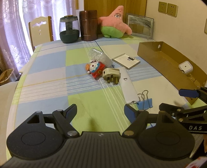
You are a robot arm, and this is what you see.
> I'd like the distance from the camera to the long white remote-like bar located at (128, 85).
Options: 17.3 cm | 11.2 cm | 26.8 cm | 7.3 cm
26.8 cm
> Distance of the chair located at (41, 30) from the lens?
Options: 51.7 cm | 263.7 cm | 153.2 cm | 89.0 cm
89.0 cm
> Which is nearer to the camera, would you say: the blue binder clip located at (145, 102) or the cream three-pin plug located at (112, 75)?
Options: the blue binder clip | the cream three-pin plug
the blue binder clip
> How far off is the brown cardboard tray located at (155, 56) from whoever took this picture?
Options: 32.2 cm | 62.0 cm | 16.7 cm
32.2 cm
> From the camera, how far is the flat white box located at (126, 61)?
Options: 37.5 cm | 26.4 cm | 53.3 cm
37.5 cm
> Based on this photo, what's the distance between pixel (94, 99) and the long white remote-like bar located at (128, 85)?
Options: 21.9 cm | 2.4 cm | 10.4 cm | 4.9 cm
10.4 cm
